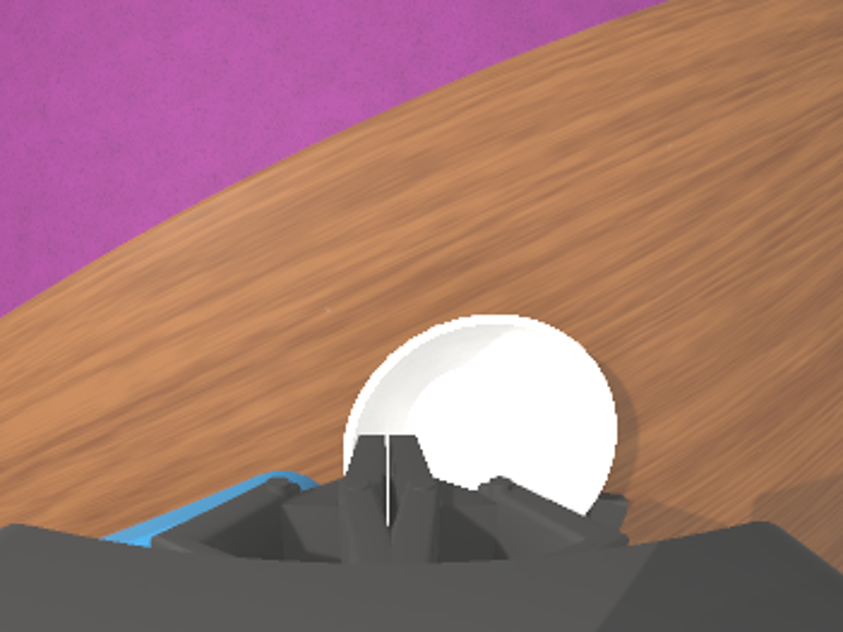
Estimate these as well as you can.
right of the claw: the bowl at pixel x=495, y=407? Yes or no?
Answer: yes
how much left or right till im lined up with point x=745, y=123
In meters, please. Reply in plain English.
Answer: The lateral offset of point x=745, y=123 from the gripper fingertips is 0.166 meters right.
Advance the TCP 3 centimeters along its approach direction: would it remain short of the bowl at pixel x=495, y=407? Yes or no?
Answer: yes
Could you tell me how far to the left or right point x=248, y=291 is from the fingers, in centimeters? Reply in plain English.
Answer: To line the gripper up with point x=248, y=291, it needs to move 5.2 centimeters left.
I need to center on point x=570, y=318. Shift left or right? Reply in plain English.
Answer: The side of the gripper that point x=570, y=318 is on is the right.
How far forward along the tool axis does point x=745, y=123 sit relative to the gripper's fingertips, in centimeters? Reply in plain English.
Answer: Moving straight along its axis, the tool tip reaches the level of point x=745, y=123 after 7.8 centimeters.
